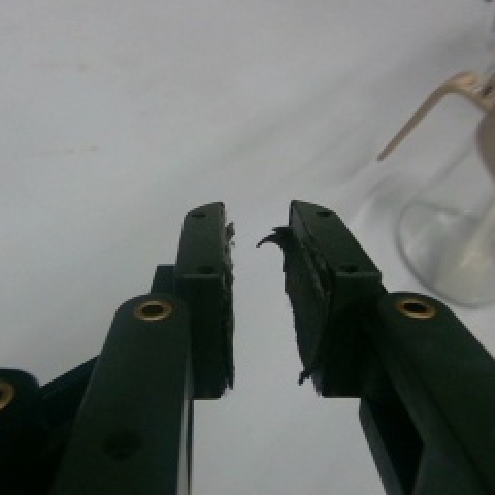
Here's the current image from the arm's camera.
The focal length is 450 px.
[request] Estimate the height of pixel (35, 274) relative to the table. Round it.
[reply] roughly 0in
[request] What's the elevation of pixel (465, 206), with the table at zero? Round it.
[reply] roughly 2in
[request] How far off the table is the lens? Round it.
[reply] roughly 8in
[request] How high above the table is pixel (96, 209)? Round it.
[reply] roughly 0in
